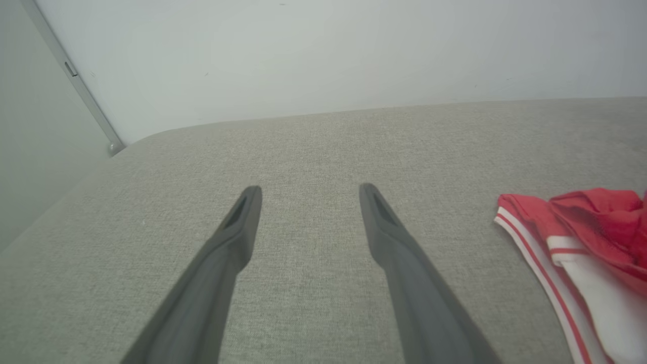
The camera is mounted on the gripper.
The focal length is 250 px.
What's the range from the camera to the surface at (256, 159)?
0.312 metres
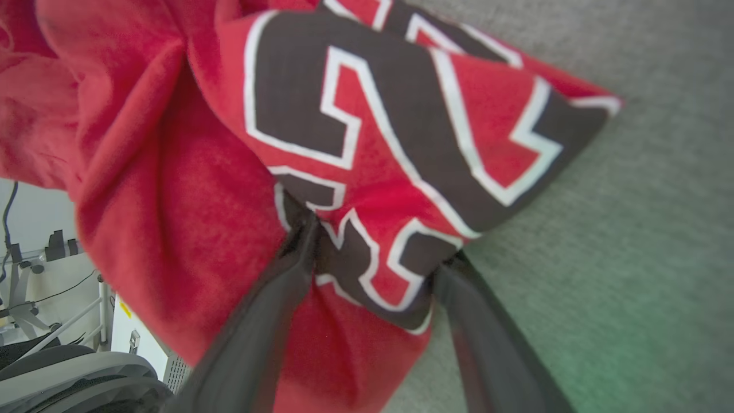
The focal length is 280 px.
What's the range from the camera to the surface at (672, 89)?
0.054 metres
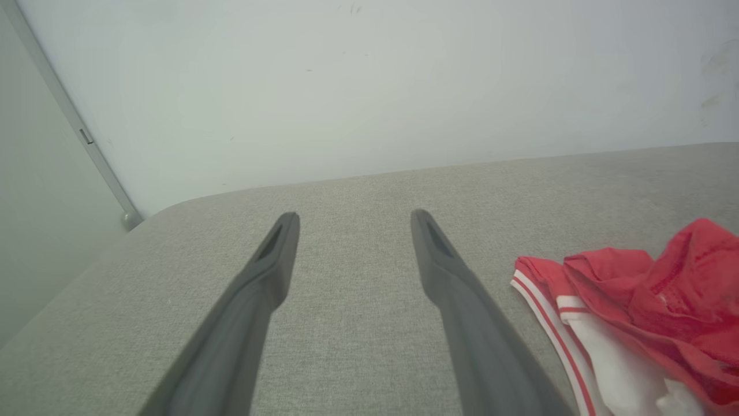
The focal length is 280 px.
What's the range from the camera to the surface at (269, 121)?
0.627 metres
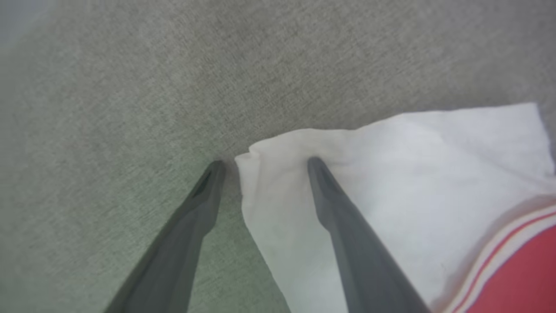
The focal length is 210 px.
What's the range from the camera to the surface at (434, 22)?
0.072 metres
